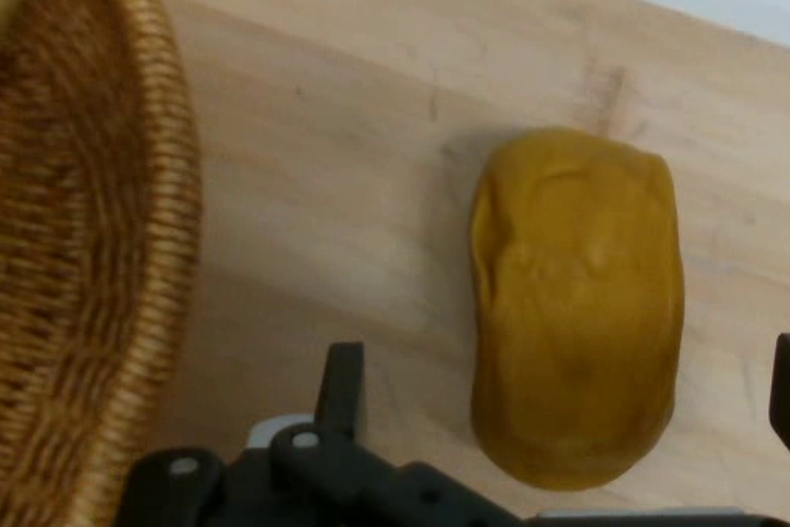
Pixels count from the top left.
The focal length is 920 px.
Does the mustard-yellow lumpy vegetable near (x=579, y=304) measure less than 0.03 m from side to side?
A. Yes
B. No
B
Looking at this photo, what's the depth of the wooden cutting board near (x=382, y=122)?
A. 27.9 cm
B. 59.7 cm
A
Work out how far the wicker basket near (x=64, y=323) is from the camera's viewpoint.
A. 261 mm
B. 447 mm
A
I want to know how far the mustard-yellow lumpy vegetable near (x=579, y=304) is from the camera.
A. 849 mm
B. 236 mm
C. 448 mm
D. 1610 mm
B
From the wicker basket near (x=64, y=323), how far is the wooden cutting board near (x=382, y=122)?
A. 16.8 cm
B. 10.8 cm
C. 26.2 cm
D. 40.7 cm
B
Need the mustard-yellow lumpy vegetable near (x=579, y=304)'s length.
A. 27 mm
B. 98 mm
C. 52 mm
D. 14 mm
B
